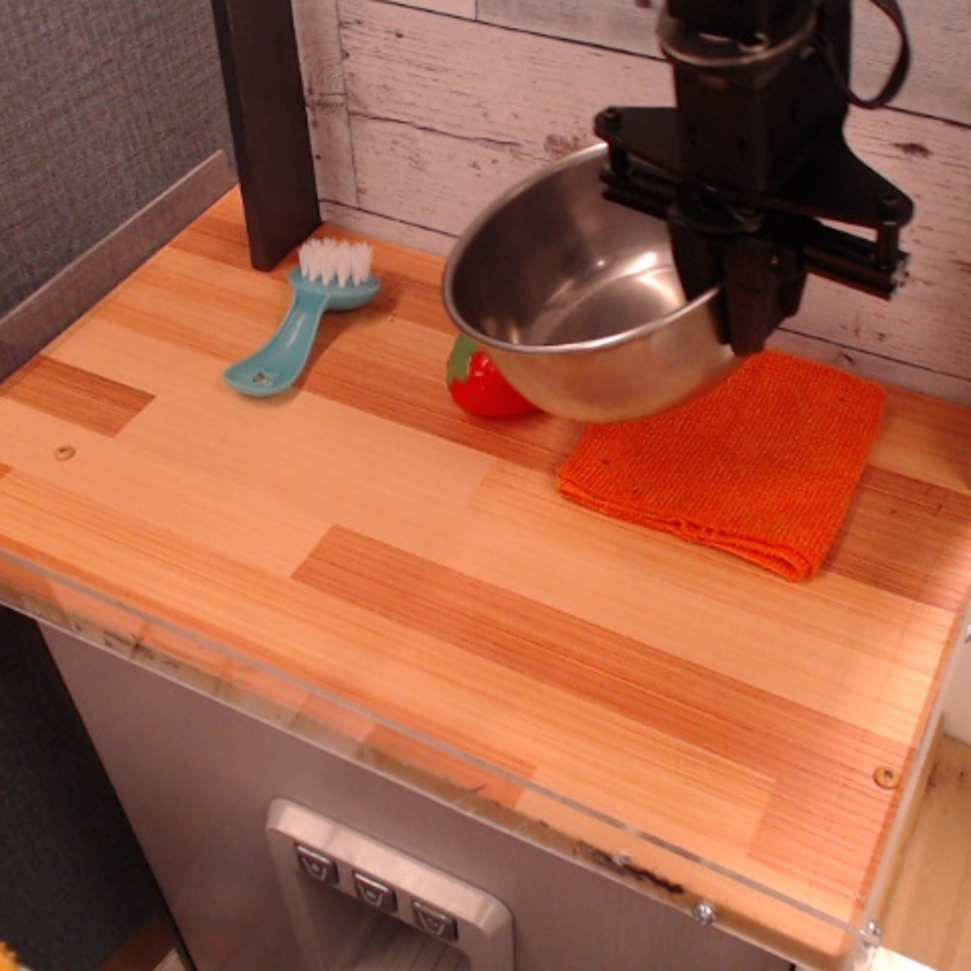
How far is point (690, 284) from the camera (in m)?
0.385
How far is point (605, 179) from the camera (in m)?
0.391
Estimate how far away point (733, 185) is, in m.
0.346
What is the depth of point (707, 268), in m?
0.377
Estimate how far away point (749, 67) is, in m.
0.308
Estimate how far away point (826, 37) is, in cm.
33.1
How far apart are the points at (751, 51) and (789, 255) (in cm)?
7.0
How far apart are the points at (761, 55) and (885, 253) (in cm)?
6.8
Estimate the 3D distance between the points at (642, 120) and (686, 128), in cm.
3.4
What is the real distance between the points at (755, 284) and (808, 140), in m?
0.043
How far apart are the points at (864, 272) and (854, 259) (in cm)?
0.4
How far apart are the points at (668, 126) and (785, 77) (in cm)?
5.2
